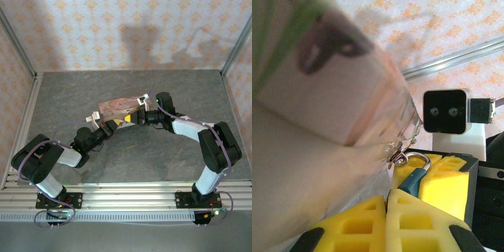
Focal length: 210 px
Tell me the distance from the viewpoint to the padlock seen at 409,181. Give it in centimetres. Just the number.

11.4

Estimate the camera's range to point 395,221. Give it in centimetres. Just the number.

6.4

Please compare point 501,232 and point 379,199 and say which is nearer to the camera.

point 379,199

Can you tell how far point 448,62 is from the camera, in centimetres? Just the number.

79.8

